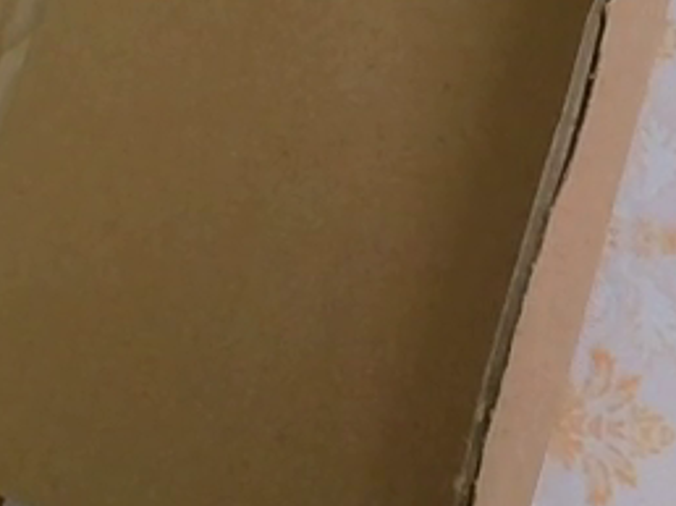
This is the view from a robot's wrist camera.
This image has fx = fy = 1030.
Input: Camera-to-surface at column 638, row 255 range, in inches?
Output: The surface at column 638, row 255 lies at roughly 15 in from the camera.
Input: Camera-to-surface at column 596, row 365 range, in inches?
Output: The surface at column 596, row 365 lies at roughly 15 in from the camera.
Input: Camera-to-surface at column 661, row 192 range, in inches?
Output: The surface at column 661, row 192 lies at roughly 14 in from the camera.
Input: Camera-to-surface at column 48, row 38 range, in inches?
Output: The surface at column 48, row 38 lies at roughly 9 in from the camera.
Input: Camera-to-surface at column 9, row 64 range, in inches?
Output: The surface at column 9, row 64 lies at roughly 9 in from the camera.
